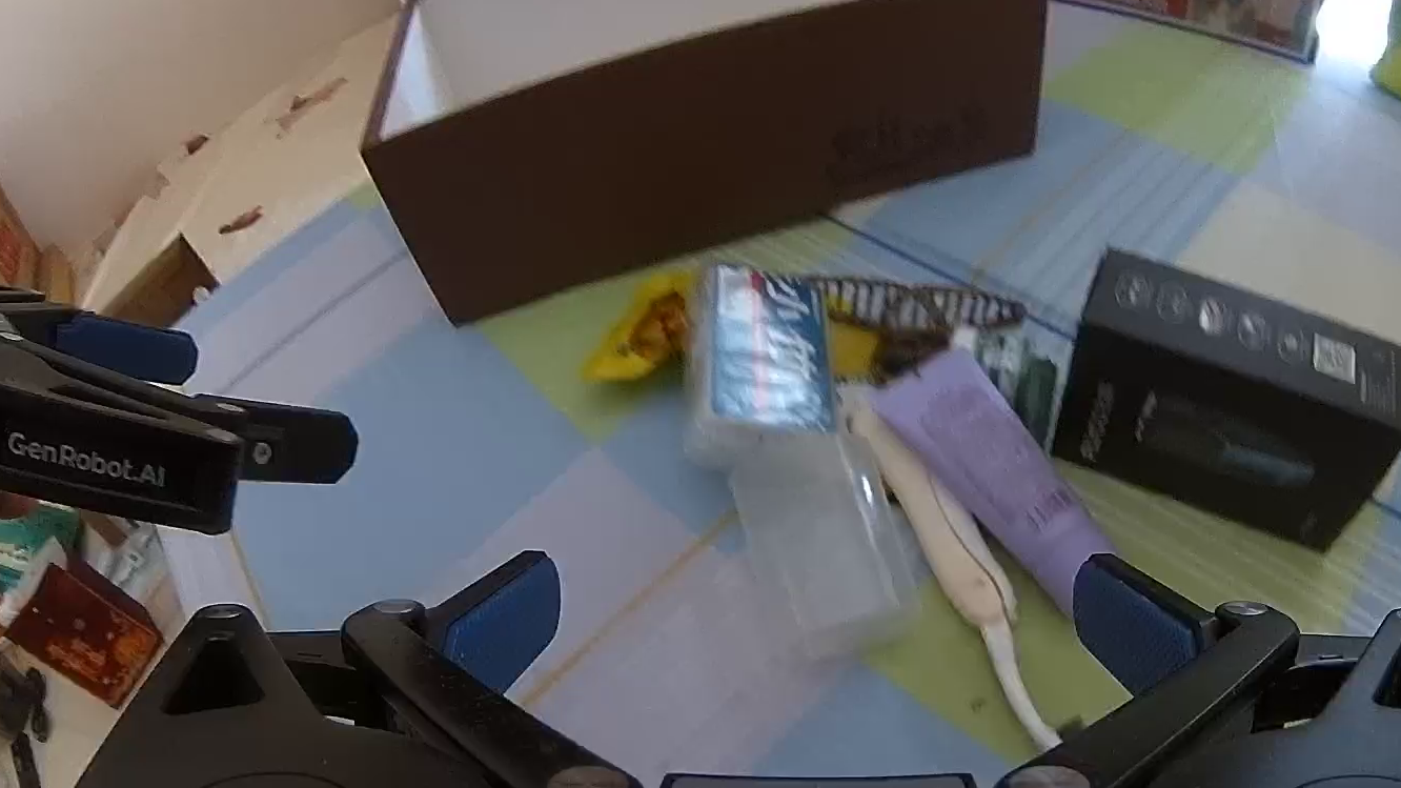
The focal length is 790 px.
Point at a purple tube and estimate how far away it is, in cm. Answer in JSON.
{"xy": [945, 409], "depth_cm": 28.9}
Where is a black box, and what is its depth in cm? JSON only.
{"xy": [1242, 405], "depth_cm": 23.8}
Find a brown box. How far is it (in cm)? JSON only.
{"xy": [716, 67], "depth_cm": 33.1}
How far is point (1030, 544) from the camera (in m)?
0.257
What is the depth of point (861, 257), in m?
0.393
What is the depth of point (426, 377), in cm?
36.5
